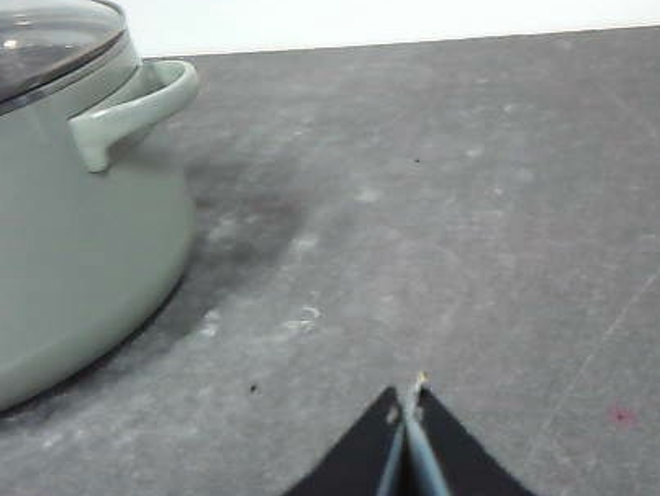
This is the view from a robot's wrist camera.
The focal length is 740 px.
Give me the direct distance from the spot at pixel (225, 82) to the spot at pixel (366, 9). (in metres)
Just about 0.167 metres.
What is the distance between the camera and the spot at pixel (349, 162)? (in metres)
Looks like 0.533 metres.
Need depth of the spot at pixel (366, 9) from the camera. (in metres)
Looks like 0.774 metres.
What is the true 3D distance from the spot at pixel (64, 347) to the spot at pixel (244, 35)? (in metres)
Estimated: 0.567 metres.
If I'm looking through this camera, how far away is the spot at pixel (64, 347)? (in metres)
Looks like 0.332 metres.
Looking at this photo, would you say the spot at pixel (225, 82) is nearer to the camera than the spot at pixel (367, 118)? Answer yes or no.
no
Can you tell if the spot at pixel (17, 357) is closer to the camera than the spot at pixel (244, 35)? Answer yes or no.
yes
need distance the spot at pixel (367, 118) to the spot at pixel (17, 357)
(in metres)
Roughly 0.357 metres.
